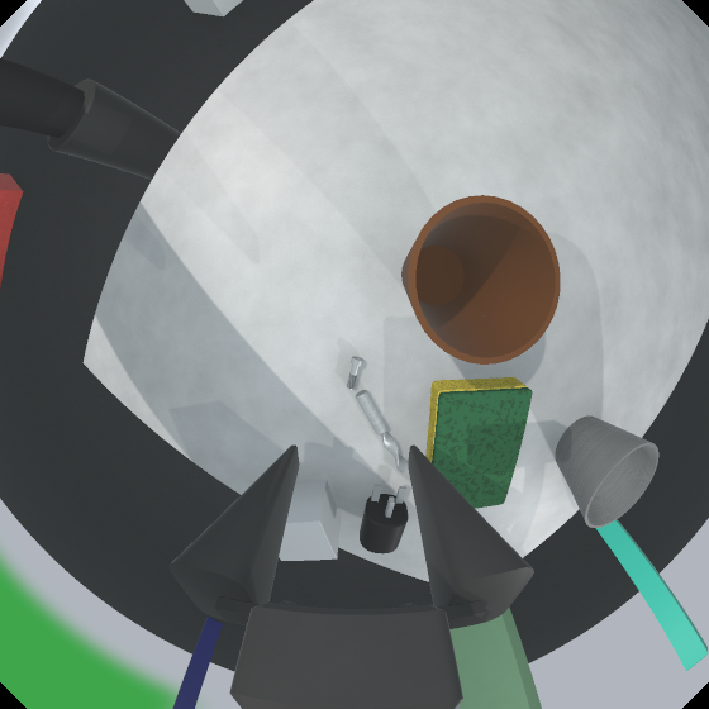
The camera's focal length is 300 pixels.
1. I need the offset from my fingertips to the cup near (594, 461) along my own left/right, up/down and forward/back axes. Reply in plain English.
Measured from the fingertips in the gripper frame, the cup near (594, 461) lies 7.7 inches right, 1.1 inches down and 0.1 inches forward.
2. How much left-right adjustment before the fingers are lined up with the cup near (483, 280)? Reply in plain English.
The lateral shift required before the jaws line up with the cup near (483, 280) is 3.2 inches right.
3. How much approach distance remains between the fingertips and the plug? Reply in plain English.
Depth-wise, along the approach, the plug lies in front of the fingers by 1.1 inches.
